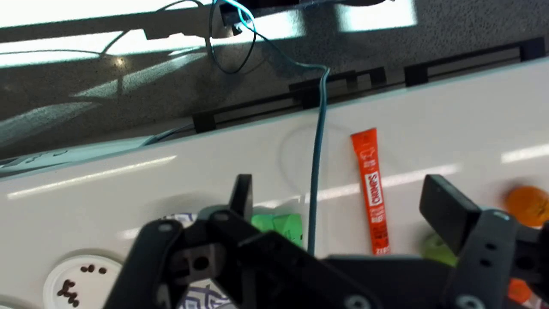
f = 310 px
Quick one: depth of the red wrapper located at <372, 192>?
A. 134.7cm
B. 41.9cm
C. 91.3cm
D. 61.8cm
B
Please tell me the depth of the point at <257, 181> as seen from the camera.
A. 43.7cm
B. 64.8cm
A
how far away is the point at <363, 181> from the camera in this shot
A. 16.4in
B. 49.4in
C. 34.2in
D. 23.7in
A
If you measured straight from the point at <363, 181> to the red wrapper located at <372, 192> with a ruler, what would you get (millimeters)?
19mm.
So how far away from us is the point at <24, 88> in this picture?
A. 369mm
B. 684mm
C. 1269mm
C
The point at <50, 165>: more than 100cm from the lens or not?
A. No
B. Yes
A
